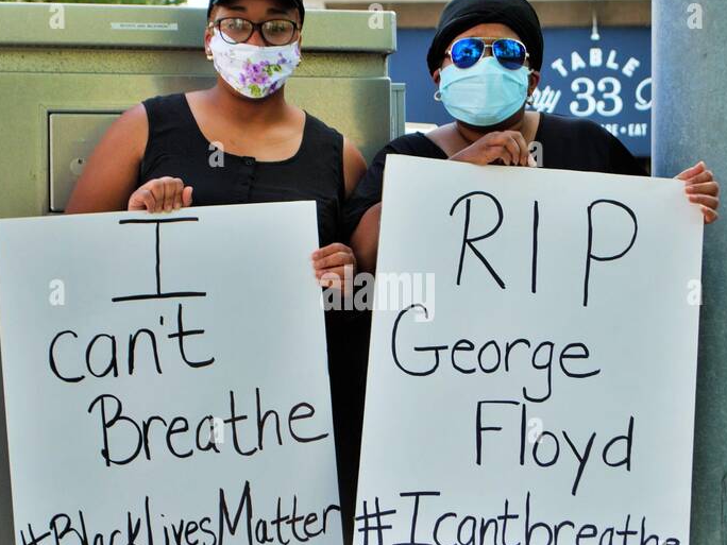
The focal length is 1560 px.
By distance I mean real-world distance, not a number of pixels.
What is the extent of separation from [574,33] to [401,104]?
21972mm

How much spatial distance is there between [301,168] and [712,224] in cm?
97

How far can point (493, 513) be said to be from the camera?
354 cm

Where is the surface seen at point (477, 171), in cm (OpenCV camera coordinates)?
(26, -23, 358)

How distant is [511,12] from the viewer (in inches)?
144

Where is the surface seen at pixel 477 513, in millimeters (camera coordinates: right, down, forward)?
(260, 550, 3537)

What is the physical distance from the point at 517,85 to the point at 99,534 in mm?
1411

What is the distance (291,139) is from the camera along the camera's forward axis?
12.3ft

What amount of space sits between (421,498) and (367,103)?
119 cm

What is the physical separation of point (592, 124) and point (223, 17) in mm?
916

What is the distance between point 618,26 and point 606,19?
0.74ft

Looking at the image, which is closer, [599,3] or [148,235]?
[148,235]

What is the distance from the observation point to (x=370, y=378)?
3575 mm

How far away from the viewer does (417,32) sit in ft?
85.4

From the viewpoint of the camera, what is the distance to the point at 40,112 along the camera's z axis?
4.02 m

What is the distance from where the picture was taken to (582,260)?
3.63 m

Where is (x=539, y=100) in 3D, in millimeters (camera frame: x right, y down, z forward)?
(2688, -2627, 23979)

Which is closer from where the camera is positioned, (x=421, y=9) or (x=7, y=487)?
(x=7, y=487)

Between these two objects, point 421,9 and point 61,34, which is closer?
point 61,34

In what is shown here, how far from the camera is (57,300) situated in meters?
3.59

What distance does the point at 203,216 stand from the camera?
11.8 feet
